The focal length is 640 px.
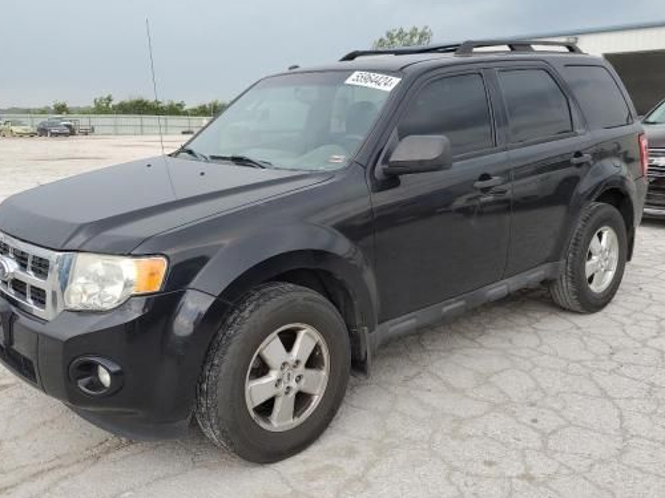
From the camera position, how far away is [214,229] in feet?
8.28

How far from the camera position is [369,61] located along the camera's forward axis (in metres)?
3.80

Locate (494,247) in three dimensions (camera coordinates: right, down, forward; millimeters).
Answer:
(929, -8, 3717)

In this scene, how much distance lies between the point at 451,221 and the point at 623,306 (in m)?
2.13

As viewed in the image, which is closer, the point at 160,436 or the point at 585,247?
the point at 160,436

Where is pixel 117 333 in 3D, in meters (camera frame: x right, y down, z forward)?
(-0.79, 0.31, 2.32)

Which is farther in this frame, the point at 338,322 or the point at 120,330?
the point at 338,322

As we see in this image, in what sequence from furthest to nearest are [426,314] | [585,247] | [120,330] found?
[585,247]
[426,314]
[120,330]

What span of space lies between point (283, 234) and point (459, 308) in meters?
1.36

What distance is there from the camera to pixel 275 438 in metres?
2.73

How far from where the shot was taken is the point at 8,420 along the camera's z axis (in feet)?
10.3

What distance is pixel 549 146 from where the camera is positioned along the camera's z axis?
404 centimetres

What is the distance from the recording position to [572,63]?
4518 mm

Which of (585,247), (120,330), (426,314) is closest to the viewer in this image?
(120,330)

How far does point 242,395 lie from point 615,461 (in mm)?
1624

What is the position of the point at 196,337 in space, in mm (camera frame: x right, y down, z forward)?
(-523, 342, 2420)

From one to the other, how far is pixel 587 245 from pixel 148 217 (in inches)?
120

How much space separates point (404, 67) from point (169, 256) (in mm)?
1767

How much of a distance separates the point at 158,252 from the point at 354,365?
1247mm

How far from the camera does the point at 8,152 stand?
26.0 m

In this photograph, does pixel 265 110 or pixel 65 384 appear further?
pixel 265 110

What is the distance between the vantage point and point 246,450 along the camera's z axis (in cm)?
264

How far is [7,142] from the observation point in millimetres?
35272
